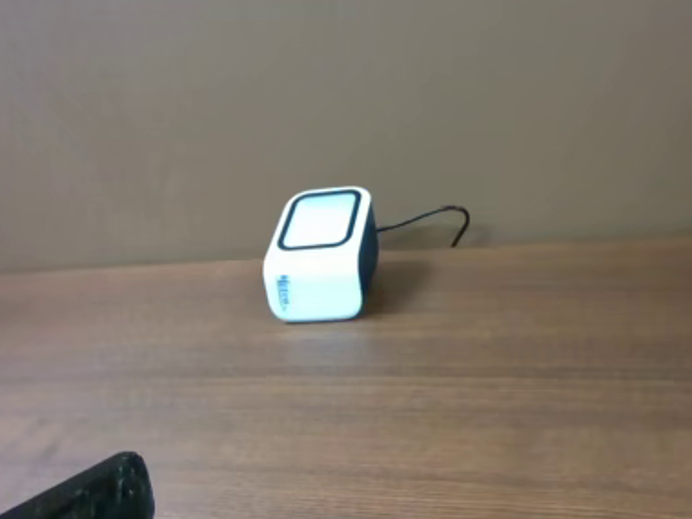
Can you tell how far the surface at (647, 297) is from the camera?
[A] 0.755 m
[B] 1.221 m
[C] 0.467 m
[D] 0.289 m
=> C
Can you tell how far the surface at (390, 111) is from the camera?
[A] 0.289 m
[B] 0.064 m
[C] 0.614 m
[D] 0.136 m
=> C
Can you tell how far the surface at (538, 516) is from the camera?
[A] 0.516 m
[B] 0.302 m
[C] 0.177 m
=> B
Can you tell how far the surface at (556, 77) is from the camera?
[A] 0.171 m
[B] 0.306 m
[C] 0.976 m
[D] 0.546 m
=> D
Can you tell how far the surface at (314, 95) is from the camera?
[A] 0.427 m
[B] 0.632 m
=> B
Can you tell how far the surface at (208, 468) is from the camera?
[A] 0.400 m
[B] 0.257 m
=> A
